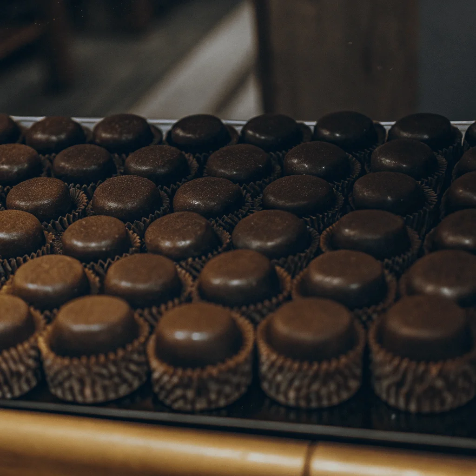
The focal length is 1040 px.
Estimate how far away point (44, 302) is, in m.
0.357
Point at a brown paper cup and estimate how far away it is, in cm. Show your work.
Pixel: (96, 371)
Opposite edges: (46, 378), (146, 363)
Size in the image = √((146 - 46)² + (378 - 363)²) = 101 px
Physical size ≈ 3.3 cm
Distance = focal length × physical size / size in the image = 1040 × 3.3 / 101 = 34.0 cm
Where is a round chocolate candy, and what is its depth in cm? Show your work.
Pixel: (425, 329)
Opposite edges: (380, 326), (470, 333)
Size in the image = √((470 - 380)² + (333 - 326)²) = 90 px
Physical size ≈ 2.7 cm
Distance = focal length × physical size / size in the image = 1040 × 2.7 / 90 = 31.2 cm
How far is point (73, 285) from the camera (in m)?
0.359
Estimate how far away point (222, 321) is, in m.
0.329
